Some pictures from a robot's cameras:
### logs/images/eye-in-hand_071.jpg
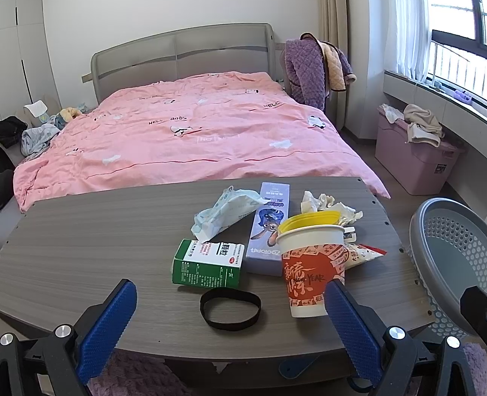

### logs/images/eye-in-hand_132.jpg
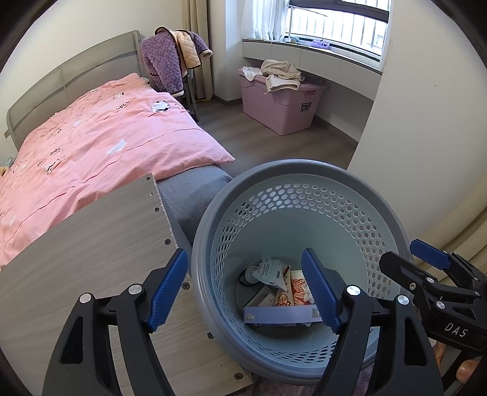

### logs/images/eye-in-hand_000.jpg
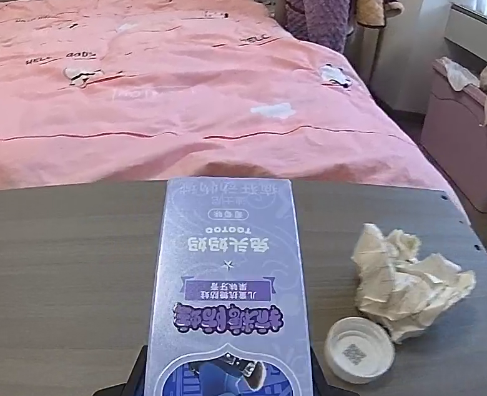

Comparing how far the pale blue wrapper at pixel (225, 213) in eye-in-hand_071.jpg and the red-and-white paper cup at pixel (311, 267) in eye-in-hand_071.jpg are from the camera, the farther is the pale blue wrapper.
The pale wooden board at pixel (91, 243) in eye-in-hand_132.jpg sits 19.3 centimetres from the camera.
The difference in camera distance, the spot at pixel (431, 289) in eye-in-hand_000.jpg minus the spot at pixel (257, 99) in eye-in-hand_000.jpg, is -48.3 centimetres.
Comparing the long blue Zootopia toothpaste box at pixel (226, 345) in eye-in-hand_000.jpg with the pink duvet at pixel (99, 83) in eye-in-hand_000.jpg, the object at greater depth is the pink duvet.
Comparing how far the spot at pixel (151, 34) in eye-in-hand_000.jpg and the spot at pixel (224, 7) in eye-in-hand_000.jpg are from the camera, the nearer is the spot at pixel (151, 34) in eye-in-hand_000.jpg.
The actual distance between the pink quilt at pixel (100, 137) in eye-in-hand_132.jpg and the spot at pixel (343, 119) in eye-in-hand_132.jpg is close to 175.9 centimetres.
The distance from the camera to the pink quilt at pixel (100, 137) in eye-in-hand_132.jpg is 52.6 centimetres.
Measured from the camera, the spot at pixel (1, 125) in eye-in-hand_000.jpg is 54.0 centimetres away.
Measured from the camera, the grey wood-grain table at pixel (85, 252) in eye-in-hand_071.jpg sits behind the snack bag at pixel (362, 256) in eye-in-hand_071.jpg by 5.2 centimetres.
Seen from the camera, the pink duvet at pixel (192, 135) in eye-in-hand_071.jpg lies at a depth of 83.4 centimetres.
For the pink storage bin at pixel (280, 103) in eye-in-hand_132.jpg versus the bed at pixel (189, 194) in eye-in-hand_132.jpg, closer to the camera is the bed.
